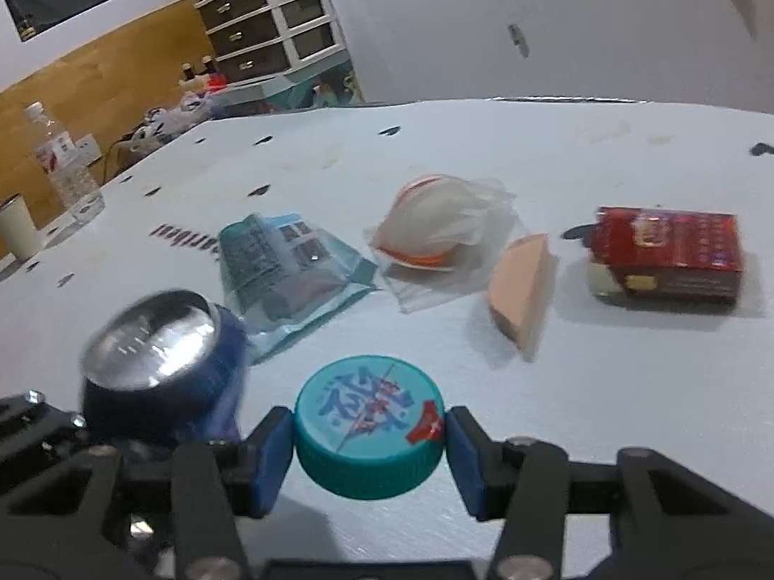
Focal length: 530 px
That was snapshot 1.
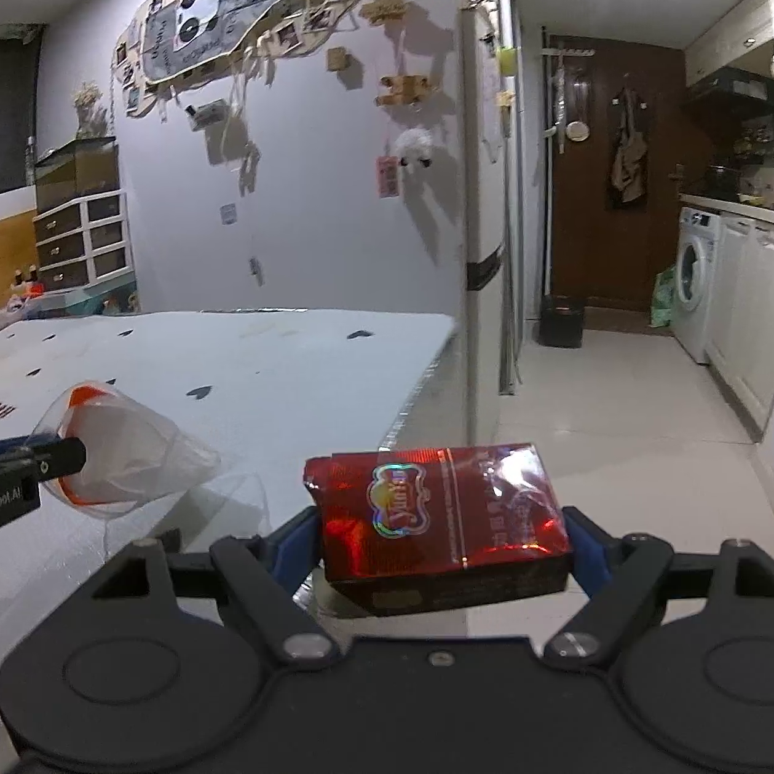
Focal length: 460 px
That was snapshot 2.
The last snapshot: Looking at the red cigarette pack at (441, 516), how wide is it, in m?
0.068

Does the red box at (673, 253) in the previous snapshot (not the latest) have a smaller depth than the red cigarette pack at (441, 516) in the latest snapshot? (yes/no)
no

